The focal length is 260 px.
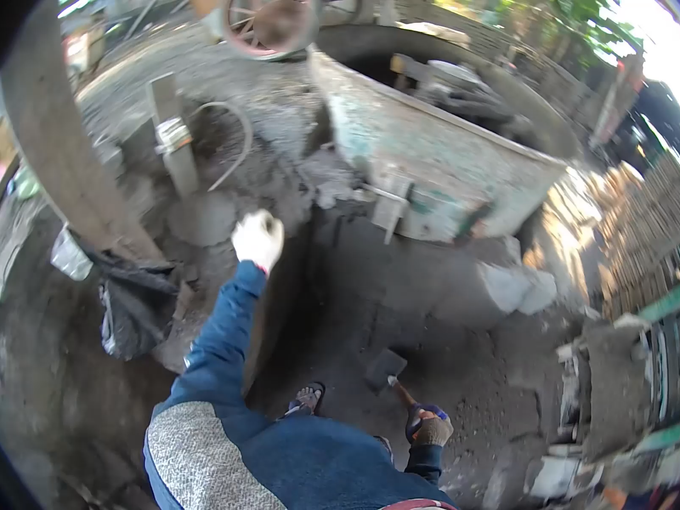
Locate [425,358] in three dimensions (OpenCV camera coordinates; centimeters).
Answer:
(49.9, 61.2, 140.5)

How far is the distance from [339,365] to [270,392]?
45.6cm

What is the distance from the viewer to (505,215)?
3.225 ft

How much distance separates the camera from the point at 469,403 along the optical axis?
125.1cm

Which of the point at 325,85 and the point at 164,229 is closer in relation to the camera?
the point at 164,229

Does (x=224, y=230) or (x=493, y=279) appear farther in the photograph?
(x=493, y=279)

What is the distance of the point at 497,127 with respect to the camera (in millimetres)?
1054

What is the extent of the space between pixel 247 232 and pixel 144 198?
437mm

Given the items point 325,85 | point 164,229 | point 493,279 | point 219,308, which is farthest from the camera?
point 493,279

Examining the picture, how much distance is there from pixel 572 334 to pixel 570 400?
20.23 inches

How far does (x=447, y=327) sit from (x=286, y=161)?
128.5 cm

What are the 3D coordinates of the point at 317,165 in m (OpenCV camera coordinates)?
(-0.094, -0.365, 1.022)

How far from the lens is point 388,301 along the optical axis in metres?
1.49

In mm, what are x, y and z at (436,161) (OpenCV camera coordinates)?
(313, -309, 780)

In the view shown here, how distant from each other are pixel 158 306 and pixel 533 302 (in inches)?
69.06

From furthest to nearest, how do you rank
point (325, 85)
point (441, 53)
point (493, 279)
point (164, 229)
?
point (441, 53) → point (493, 279) → point (325, 85) → point (164, 229)

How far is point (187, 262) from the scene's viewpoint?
0.76 m

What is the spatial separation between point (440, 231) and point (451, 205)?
0.509ft

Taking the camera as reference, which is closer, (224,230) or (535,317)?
(224,230)

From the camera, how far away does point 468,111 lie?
0.93 meters

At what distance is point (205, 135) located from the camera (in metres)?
0.79

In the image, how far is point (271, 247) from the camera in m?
0.50

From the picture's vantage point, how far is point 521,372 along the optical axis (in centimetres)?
129.4
